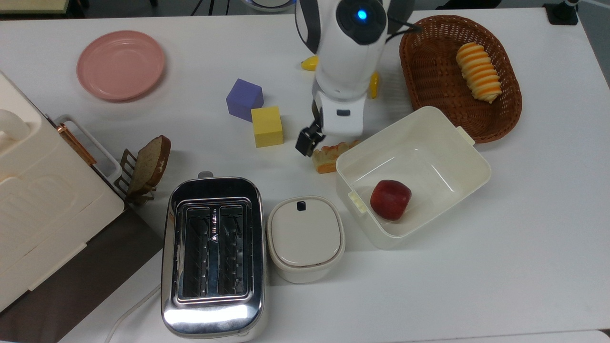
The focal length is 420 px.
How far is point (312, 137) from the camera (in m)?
0.75
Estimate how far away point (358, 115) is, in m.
0.66
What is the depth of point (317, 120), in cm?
74.7
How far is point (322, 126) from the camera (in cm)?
66.7
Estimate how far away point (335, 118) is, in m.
0.66
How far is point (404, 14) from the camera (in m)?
0.64
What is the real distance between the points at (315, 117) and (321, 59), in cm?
15.1
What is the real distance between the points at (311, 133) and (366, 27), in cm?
24.8
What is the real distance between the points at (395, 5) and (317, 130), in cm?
24.8
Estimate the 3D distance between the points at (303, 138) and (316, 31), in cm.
21.3
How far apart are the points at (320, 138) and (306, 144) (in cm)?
3.6
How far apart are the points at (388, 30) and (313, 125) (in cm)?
20.5
